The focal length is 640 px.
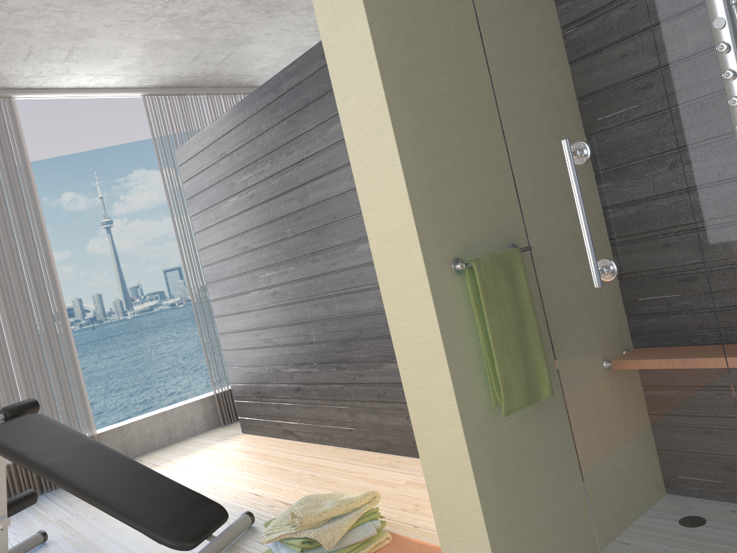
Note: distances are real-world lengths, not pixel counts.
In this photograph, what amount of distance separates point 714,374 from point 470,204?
0.80m

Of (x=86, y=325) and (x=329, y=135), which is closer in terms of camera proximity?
(x=329, y=135)

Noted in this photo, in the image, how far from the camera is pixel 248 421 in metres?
4.61

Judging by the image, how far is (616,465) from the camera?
4.45 ft

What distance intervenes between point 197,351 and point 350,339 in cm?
3102

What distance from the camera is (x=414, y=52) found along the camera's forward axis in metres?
1.72

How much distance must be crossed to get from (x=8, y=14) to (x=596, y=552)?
3.78m

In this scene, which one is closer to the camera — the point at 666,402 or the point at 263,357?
the point at 666,402

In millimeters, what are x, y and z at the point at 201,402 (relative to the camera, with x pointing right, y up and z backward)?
(-1339, -1009, -5128)

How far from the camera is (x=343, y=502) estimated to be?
2.31m

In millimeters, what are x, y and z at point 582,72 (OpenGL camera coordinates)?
(417, 397, -1242)

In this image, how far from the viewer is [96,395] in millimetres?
32236

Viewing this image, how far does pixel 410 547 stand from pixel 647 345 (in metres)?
1.36

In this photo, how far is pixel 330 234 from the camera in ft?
11.2

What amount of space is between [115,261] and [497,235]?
3338 cm

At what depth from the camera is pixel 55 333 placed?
4.46m

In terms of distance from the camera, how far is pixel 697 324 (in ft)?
3.83

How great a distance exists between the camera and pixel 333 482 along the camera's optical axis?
10.3 feet

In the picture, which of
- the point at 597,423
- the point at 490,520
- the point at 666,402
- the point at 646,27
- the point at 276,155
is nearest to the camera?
the point at 646,27

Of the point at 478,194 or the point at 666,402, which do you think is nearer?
the point at 666,402

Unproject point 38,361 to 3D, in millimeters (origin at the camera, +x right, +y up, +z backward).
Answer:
(-2268, -586, -4387)

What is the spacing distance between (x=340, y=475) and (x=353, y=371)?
1.83ft

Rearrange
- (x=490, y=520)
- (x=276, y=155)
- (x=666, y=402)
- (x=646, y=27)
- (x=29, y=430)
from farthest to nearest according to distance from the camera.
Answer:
(x=276, y=155) > (x=29, y=430) > (x=490, y=520) > (x=666, y=402) > (x=646, y=27)
